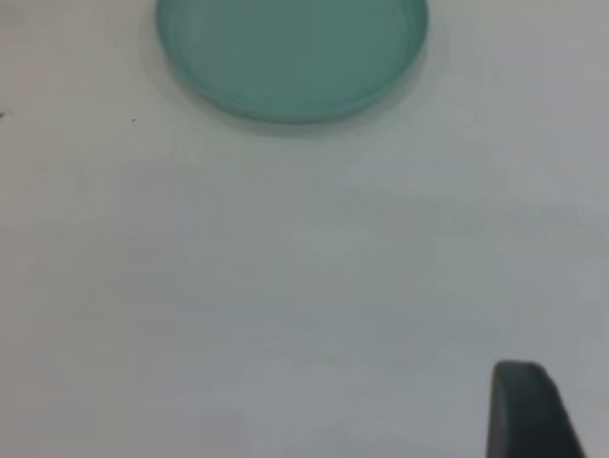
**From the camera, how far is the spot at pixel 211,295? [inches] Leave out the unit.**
18.8

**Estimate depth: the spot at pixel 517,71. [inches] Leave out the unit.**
22.4

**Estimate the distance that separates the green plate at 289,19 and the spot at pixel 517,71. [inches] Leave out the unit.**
6.9

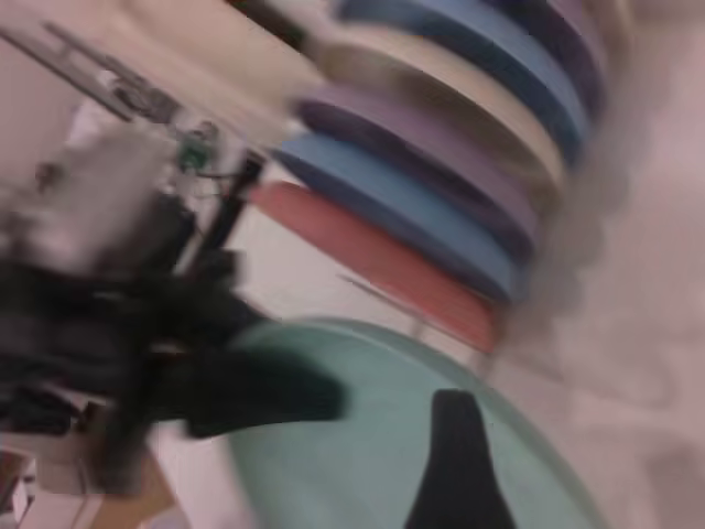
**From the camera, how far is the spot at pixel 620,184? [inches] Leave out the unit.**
18.1

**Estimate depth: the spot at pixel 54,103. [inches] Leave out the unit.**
81.2

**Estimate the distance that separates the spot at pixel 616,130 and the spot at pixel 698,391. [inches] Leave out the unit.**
7.8

